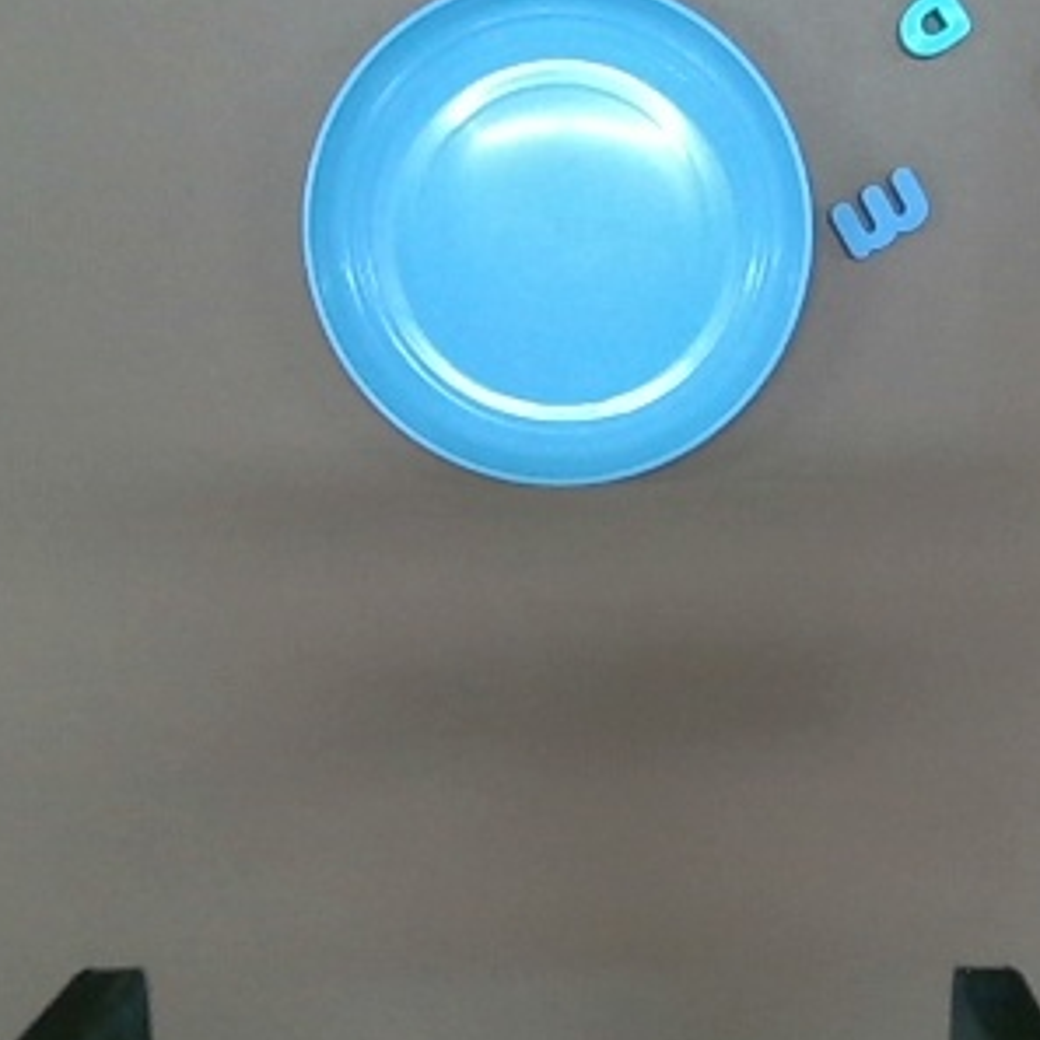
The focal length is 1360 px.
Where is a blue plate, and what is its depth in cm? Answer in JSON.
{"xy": [565, 225], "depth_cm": 54.6}
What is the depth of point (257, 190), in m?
0.548
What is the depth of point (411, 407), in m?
0.549
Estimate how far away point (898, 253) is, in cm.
55.3
